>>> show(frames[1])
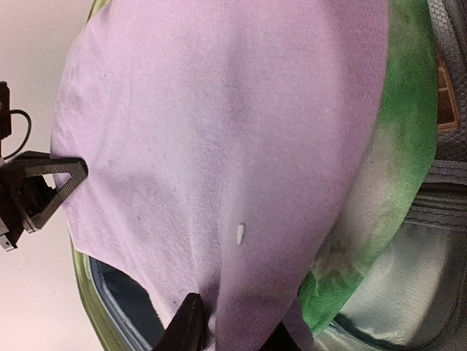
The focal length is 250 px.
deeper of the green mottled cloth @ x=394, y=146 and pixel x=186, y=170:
Pixel x=186, y=170.
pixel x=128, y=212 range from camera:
16 cm.
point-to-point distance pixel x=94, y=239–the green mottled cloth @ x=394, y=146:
23 cm.
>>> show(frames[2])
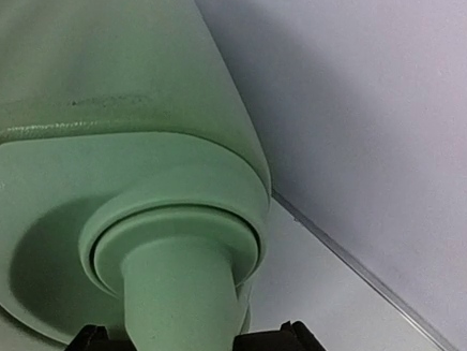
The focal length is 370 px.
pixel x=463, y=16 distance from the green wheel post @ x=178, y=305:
26 cm.
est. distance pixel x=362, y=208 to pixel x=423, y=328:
14 cm.
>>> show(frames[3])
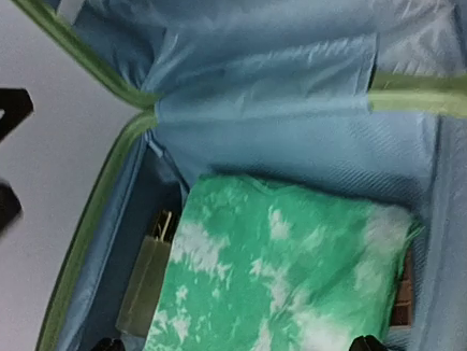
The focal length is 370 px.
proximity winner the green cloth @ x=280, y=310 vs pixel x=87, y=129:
The green cloth @ x=280, y=310.
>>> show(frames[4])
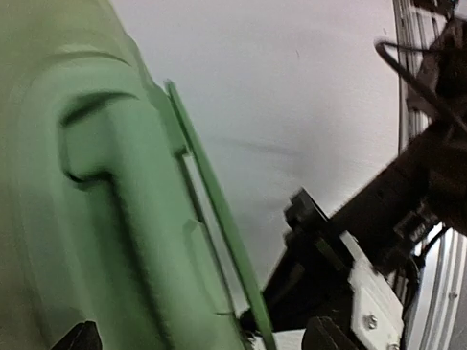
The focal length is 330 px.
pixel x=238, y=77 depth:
39 cm.
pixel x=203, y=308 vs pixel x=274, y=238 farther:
Pixel x=274, y=238.
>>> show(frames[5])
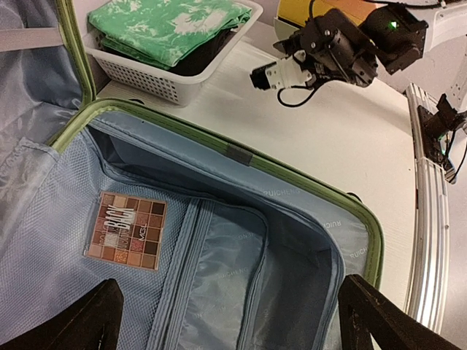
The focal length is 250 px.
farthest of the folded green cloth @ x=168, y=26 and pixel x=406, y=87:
Pixel x=406, y=87.
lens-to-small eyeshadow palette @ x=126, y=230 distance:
32 cm.
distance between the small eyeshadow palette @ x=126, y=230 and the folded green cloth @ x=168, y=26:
36 cm.
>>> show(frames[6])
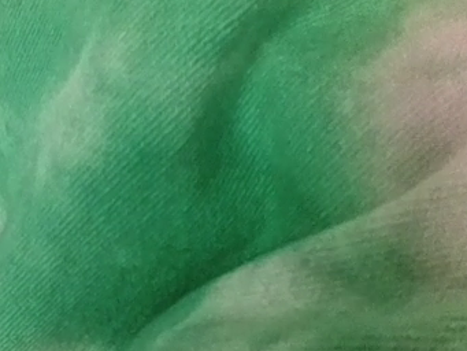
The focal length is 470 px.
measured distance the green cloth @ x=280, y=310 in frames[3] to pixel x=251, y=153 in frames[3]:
16 cm.
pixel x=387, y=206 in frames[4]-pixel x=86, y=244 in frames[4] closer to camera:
Pixel x=86, y=244 in frames[4].
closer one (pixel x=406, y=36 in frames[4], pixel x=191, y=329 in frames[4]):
Pixel x=191, y=329 in frames[4].
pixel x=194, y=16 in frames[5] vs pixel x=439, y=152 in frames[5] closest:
Pixel x=194, y=16 in frames[5].
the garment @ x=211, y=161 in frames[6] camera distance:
7 cm.
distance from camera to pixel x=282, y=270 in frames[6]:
6 cm.
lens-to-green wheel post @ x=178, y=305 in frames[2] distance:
7 cm.
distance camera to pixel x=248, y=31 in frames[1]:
10 cm.
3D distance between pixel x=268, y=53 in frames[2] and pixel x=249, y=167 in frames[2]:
30 cm.
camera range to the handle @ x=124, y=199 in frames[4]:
13 cm.
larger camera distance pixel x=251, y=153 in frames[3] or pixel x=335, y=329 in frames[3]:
Pixel x=251, y=153 in frames[3].
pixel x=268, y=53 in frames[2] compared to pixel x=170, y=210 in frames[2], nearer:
Pixel x=170, y=210 in frames[2].
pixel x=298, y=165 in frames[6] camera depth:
7 cm.
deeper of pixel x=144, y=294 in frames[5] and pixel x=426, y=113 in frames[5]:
Pixel x=426, y=113 in frames[5].
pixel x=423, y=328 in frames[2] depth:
31 cm.
